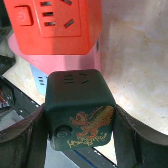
<question>What distance is the dark green cube plug adapter located at [79, 105] from the camera at?
A: 6.5 centimeters B: 11.2 centimeters C: 19.2 centimeters</question>
<answer>B</answer>
<question>What's the z-distance of point [137, 94] from the camera?
A: 9.3 centimeters B: 19.5 centimeters</question>
<answer>B</answer>
<question>Quick one: depth of point [79, 23]?
A: 2.1 centimeters B: 10.0 centimeters C: 4.6 centimeters D: 1.0 centimeters</question>
<answer>B</answer>
<question>Distance to point [79, 103] exceeds distance to point [3, 138] by how much?
A: 4.5 centimeters B: 26.7 centimeters C: 8.1 centimeters D: 14.7 centimeters</question>
<answer>A</answer>
<question>Distance of point [3, 138] relative to the dark green cube plug adapter located at [79, 105]?
A: 5.6 centimeters B: 2.6 centimeters</question>
<answer>A</answer>
<question>Give the 3D distance separating point [137, 94] and point [28, 38].
A: 14.5 centimeters B: 8.6 centimeters C: 5.1 centimeters</question>
<answer>A</answer>
<question>Depth of point [28, 38] from the viewer?
A: 3.6 centimeters B: 11.4 centimeters C: 2.0 centimeters D: 6.4 centimeters</question>
<answer>B</answer>
<question>Does point [153, 63] lie beyond 30 centimeters of the camera?
A: Yes B: No</question>
<answer>B</answer>
